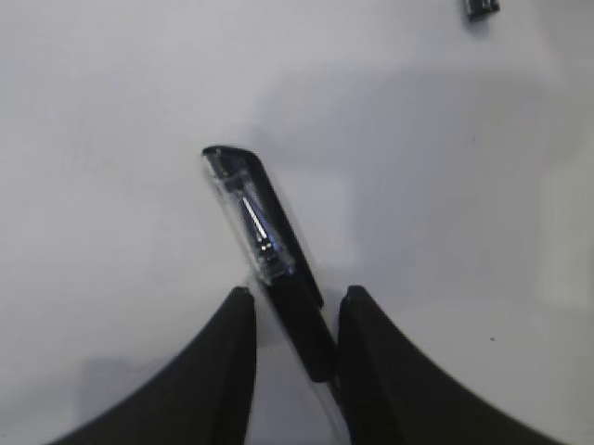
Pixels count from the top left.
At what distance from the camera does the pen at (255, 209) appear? Approximately 11.9 centimetres
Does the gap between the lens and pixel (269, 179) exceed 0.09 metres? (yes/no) Yes
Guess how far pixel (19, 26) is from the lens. Approximately 10.9 centimetres
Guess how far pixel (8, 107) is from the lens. Approximately 10.9 centimetres
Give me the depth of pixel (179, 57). Approximately 11.7 centimetres
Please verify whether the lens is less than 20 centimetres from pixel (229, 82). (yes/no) Yes
